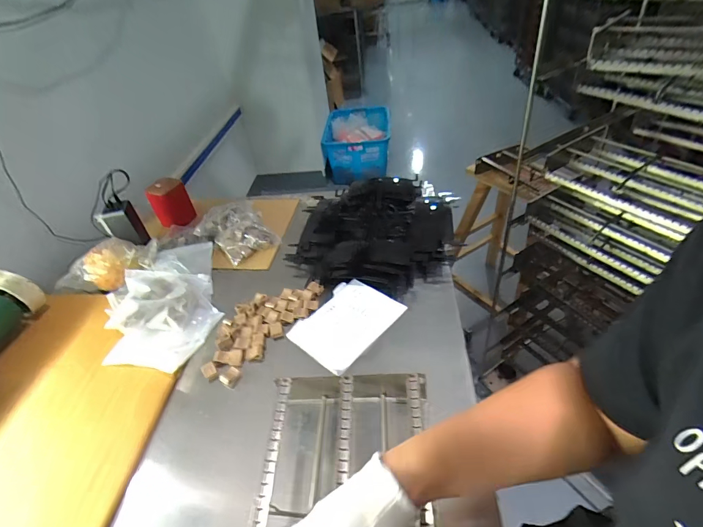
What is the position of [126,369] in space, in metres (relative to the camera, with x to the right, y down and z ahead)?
(-0.374, 0.176, 0.620)

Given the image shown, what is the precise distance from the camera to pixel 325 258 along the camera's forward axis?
2.454 feet

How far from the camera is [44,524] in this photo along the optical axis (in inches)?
18.21

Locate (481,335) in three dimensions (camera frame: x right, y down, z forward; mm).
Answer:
(521, 289, 1490)

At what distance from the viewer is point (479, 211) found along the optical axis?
1.48m

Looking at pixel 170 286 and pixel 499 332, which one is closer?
pixel 170 286

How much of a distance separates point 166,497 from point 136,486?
0.169 ft

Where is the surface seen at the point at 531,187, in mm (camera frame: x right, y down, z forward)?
(580, -246, 1201)

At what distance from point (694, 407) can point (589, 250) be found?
70.2 cm

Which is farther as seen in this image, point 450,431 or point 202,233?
point 202,233

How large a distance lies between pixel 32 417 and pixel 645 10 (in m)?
1.36

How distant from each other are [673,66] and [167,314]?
0.96 meters

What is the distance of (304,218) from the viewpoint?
3.069ft

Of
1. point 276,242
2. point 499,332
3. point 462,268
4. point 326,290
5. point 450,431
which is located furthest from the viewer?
point 462,268

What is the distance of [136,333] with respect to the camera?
0.66 metres

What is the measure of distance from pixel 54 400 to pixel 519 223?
100.6cm

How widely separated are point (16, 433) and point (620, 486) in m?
0.76

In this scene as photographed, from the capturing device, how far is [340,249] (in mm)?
765

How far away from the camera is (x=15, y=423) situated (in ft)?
1.91

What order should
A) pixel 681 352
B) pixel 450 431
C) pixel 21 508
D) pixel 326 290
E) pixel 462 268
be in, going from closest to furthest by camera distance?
pixel 681 352
pixel 450 431
pixel 21 508
pixel 326 290
pixel 462 268

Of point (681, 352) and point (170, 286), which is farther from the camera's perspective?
point (170, 286)

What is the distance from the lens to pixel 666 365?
24.1 centimetres

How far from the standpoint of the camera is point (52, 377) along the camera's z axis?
63.2 cm
